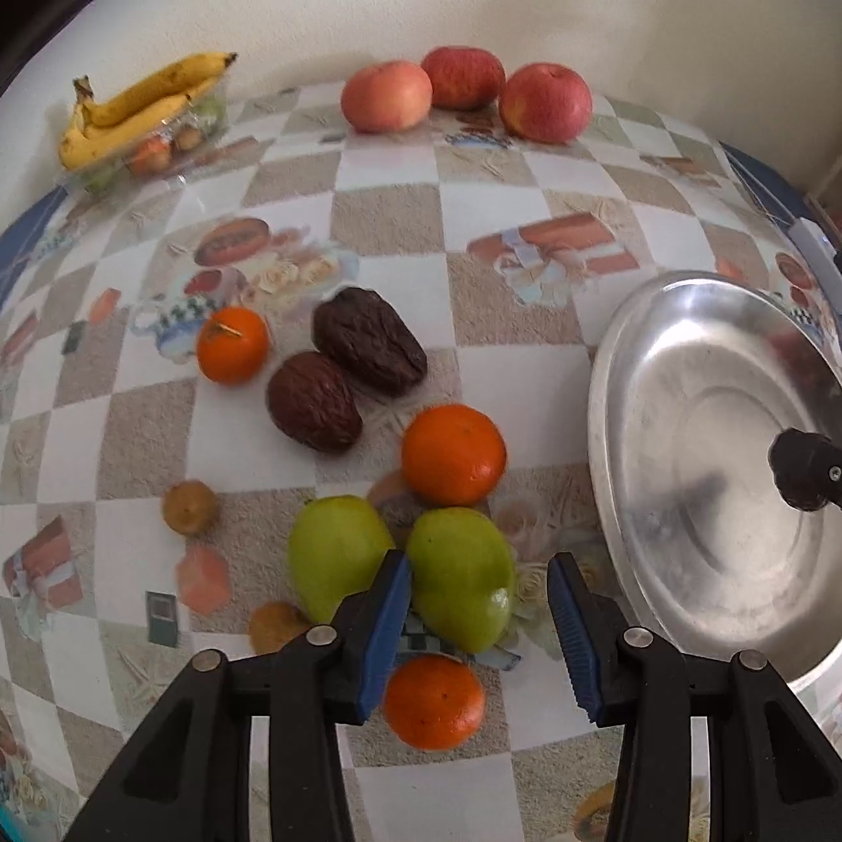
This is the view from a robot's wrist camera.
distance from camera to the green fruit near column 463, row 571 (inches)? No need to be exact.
Roughly 5 in.
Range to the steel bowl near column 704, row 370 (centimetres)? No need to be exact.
Somewhere near 20 cm.
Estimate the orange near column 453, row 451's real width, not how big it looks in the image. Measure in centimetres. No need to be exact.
I'd say 4 cm.
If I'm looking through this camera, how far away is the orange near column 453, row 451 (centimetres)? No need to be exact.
Estimated at 14 cm.
